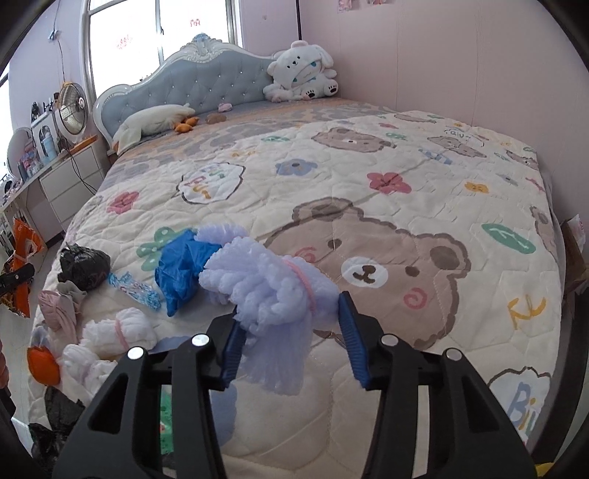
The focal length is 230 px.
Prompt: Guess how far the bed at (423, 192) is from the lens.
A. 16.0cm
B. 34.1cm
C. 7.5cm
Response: B

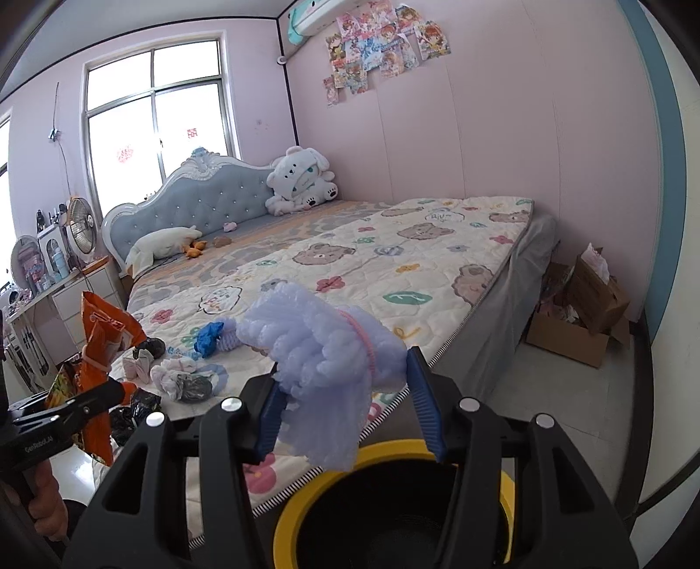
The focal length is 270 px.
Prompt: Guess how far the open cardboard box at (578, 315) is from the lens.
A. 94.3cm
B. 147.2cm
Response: A

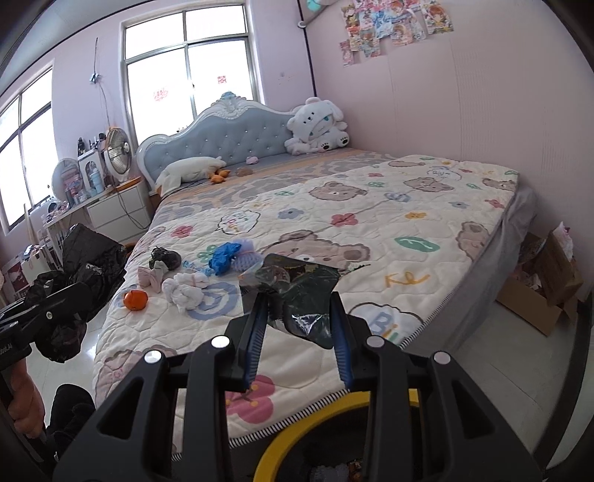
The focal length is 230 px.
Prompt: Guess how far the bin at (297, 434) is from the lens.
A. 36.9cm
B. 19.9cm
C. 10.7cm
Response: B

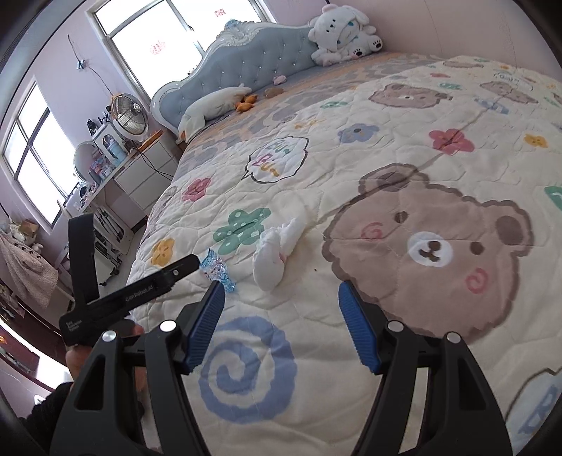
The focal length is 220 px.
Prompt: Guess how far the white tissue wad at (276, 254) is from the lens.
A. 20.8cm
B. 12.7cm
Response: A

